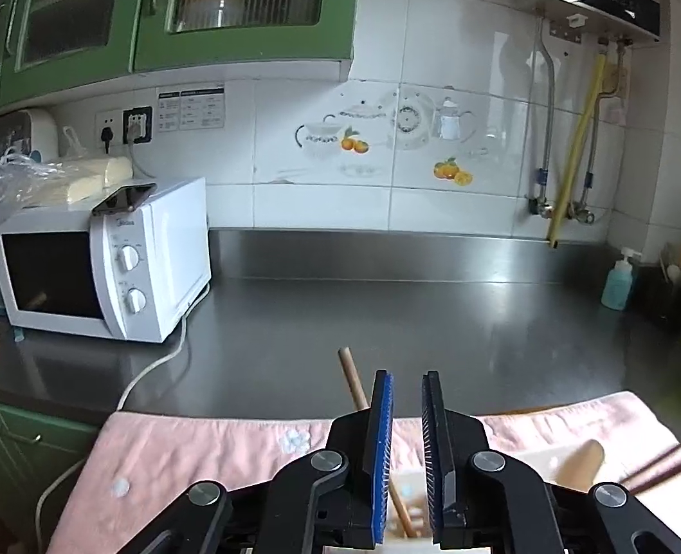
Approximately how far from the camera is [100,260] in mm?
575

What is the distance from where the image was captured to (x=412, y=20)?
777mm

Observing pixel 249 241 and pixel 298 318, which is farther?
pixel 249 241

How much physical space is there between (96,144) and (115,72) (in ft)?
1.390

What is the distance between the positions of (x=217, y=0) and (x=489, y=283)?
0.923 meters

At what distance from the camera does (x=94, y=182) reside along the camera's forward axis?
66.8 centimetres

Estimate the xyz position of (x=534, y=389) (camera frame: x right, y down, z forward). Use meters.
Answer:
(0.304, 0.181, 0.559)

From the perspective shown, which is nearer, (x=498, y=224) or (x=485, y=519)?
(x=485, y=519)

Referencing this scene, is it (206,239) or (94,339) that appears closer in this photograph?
(94,339)

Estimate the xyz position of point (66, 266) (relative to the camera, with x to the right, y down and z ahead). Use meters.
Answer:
(-0.509, -0.021, 0.602)

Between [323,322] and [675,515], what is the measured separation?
67.8 centimetres

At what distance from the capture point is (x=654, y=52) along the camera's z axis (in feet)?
2.203

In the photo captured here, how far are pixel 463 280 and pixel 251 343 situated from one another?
1.906ft

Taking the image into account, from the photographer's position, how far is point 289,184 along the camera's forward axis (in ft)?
3.031

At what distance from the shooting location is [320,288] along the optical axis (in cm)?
93.1

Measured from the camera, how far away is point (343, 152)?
900 millimetres

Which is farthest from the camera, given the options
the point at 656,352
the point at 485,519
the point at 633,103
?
the point at 633,103

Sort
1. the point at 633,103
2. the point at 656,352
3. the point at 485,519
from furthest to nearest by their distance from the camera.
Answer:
the point at 633,103, the point at 656,352, the point at 485,519

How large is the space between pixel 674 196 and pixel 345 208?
0.886 meters

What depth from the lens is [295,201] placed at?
3.087 ft

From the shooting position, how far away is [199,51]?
0.524 m

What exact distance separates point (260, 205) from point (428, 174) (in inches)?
16.28

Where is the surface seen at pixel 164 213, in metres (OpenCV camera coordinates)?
(-0.310, -0.108, 0.641)
